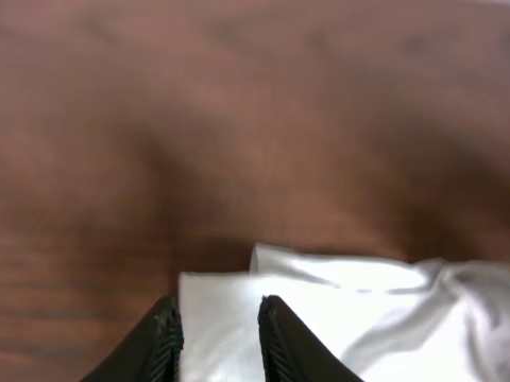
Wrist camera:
[request] Quick check: fingertips to the white cloth @ 427,322, along the approach axis, how far? No need to be exact.
[reply] 8 cm
[request] Does the white cloth @ 427,322 sit on the left-hand side of the gripper in this picture? (Y/N)
[reply] N
